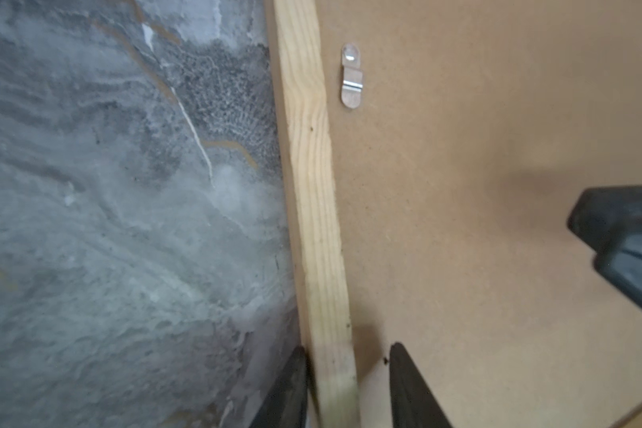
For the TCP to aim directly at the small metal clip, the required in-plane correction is 0 centimetres right and 9 centimetres up.
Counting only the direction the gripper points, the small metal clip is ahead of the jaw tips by 6 centimetres.
